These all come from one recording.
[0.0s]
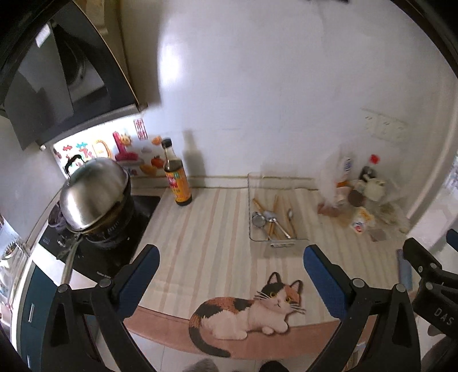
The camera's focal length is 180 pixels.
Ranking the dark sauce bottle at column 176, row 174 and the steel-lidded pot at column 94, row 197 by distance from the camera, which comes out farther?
The dark sauce bottle
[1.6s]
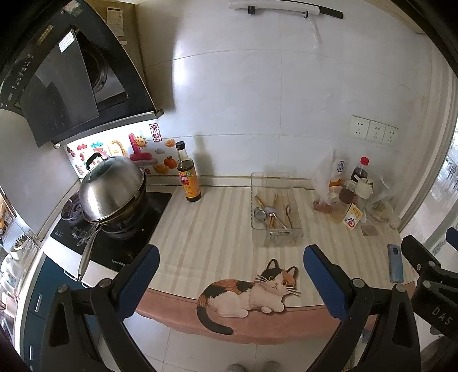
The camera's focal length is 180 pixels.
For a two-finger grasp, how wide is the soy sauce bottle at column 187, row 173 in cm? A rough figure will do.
6 cm
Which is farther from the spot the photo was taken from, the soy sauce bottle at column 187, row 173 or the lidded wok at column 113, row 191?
The soy sauce bottle
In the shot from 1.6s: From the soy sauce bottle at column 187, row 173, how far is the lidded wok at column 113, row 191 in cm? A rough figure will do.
27 cm
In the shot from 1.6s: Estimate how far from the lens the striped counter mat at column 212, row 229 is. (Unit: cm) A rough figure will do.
59 cm
